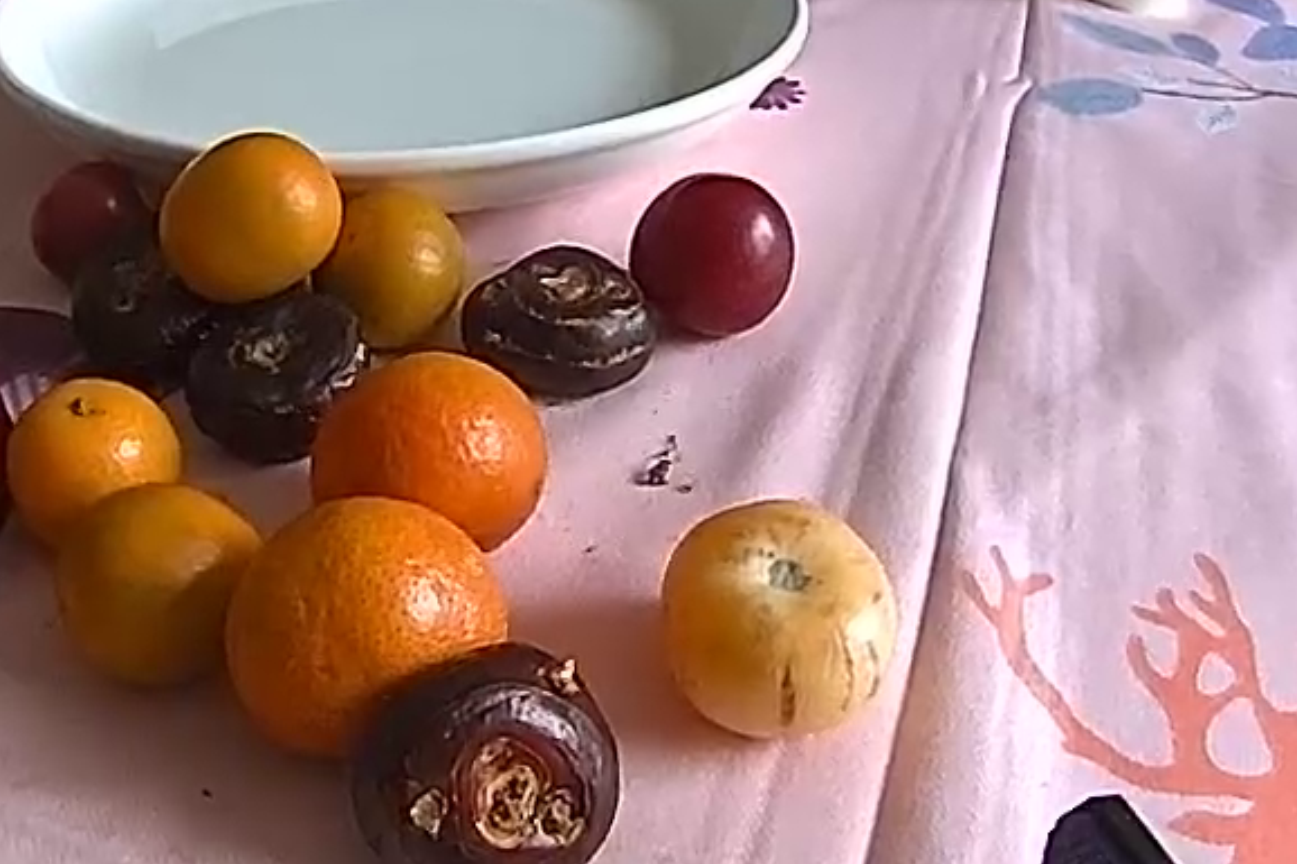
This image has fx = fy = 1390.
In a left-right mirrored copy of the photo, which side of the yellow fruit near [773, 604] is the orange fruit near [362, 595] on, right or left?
Right
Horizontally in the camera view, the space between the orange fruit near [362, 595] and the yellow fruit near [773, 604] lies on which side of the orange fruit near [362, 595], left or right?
Right
